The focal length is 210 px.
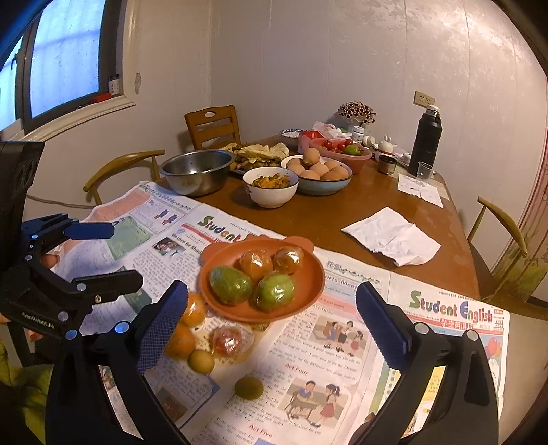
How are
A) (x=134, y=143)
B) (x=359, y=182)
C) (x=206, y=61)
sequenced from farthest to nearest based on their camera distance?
(x=206, y=61), (x=134, y=143), (x=359, y=182)

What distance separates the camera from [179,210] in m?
0.414

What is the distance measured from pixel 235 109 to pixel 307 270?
1.335 meters

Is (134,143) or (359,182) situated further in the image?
(134,143)

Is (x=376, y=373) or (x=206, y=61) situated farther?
(x=206, y=61)

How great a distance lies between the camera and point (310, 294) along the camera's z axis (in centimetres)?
24.7

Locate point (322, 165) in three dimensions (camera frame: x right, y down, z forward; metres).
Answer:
(0.127, -0.153, 0.504)

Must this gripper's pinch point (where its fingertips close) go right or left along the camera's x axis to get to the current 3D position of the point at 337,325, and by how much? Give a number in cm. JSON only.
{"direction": "right", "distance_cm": 7.8}

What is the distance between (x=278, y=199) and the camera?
398 mm

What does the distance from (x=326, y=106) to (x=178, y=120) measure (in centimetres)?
91.2

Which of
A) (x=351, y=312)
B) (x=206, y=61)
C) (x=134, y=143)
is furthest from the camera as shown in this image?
(x=206, y=61)

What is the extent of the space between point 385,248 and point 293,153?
0.521m

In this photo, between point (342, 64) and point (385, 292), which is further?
point (342, 64)

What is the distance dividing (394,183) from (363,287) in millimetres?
619

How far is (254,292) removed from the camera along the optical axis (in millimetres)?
259

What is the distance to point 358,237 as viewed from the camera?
0.358 metres

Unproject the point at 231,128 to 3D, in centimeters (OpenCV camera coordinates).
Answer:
(-26.9, -64.8, 127.8)

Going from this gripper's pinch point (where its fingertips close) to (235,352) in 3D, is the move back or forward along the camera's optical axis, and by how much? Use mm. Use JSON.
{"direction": "forward", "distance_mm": 53}

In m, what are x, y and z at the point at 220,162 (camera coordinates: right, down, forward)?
(-0.138, -0.172, 0.538)

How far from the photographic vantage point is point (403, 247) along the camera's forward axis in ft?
1.070

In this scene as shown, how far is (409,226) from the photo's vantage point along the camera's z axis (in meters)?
0.389

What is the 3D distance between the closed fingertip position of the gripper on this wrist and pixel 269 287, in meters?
0.101

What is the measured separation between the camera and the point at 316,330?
0.220 m

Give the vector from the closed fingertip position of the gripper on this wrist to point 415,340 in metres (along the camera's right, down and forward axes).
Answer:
(0.053, 0.007, -0.073)

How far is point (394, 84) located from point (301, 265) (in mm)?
1105

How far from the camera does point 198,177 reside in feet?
1.358

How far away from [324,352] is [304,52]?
4.276 feet
